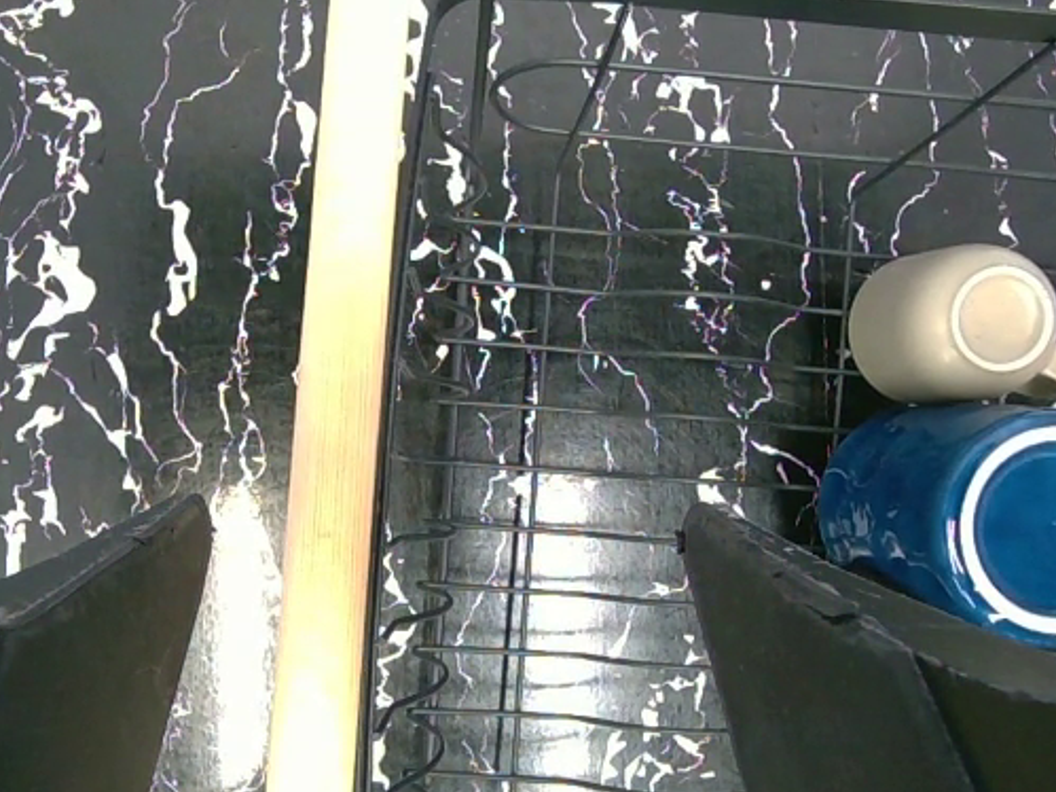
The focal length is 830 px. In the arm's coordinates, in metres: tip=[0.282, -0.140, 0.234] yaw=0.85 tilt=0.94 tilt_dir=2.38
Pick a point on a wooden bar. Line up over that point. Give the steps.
Wooden bar: at (335, 445)
Spot straight below the gripper: (425, 491)
Gap right in the image ≈ -0.023 m
Gap up in the image ≈ 0.013 m
Image right, in the arm's axes = (cos(yaw), sin(yaw)) = (cos(0.85), sin(0.85)) = (0.660, 0.751)
Image up, in the arm's axes = (-sin(yaw), cos(yaw)) = (-0.751, 0.660)
Move = gap right × image right + gap up × image up = -0.023 × (0.660, 0.751) + 0.013 × (-0.751, 0.660) = (-0.025, -0.009) m
New position = tip + move = (0.282, -0.140) + (-0.025, -0.009) = (0.257, -0.149) m
Distance to move = √((-0.025)² + (-0.009)²) = 0.027 m
Already lined up (within 0.02 m)? 0.027 ≥ 0.02, so no
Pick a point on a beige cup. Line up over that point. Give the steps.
Beige cup: at (957, 325)
Spot straight below the gripper: (425, 491)
Gap right in the image ≈ 0.198 m
Gap up in the image ≈ 0.064 m
Image right, in the arm's axes = (cos(yaw), sin(yaw)) = (cos(0.85), sin(0.85)) = (0.660, 0.751)
Image up, in the arm's axes = (-sin(yaw), cos(yaw)) = (-0.751, 0.660)
Move = gap right × image right + gap up × image up = 0.198 × (0.660, 0.751) + 0.064 × (-0.751, 0.660) = (0.083, 0.191) m
New position = tip + move = (0.282, -0.140) + (0.083, 0.191) = (0.365, 0.051) m
Distance to move = √(0.083² + 0.191²) = 0.208 m
Already lined up (within 0.02 m)? 0.208 ≥ 0.02, so no
